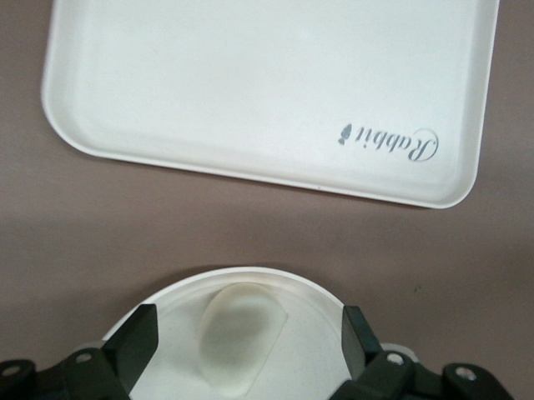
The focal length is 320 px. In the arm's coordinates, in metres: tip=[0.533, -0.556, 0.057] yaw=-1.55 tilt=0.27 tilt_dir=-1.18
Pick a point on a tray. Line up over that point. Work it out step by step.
Tray: at (355, 97)
Where the gripper would land: (237, 303)
Error right in the picture ≈ 0.092 m
Error up in the picture ≈ 0.140 m
Picture right, in the arm's axes = (cos(yaw), sin(yaw)) = (cos(-1.55), sin(-1.55)) = (0.021, -1.000)
Picture up, in the arm's axes = (-sin(yaw), cos(yaw)) = (1.000, 0.021)
Move = error right × picture right + error up × picture up = 0.092 × (0.021, -1.000) + 0.140 × (1.000, 0.021) = (0.142, -0.089) m
Target = tip + move = (0.533, -0.556) + (0.142, -0.089) = (0.675, -0.645) m
Length of the move = √(0.142² + (-0.089)²) = 0.168 m
Lined up already (within 0.02 m)? 0.168 ≥ 0.02, so no
